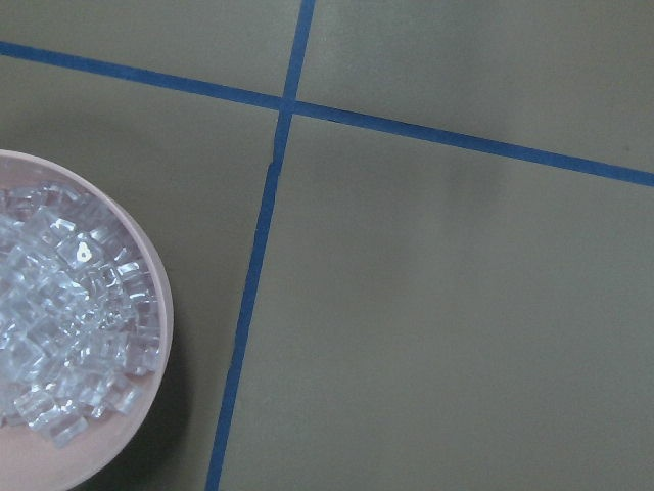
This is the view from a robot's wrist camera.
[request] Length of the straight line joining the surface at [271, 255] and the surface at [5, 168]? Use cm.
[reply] 17.7 cm
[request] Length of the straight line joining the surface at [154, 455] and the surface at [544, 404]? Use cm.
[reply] 30.3 cm
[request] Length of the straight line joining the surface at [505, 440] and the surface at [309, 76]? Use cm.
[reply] 31.8 cm
